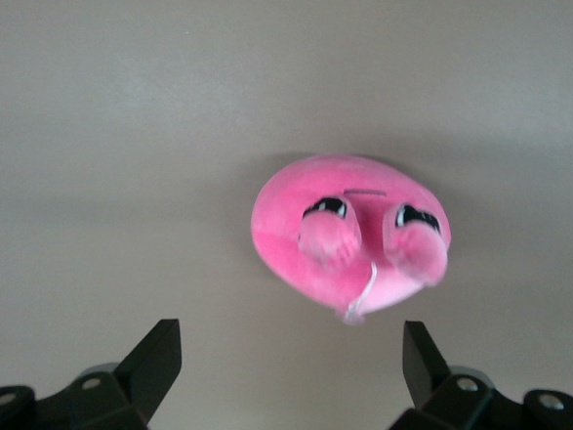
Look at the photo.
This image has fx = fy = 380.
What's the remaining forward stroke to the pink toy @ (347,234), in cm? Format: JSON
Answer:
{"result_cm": 10.4}
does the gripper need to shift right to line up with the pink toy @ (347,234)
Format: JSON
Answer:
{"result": true}
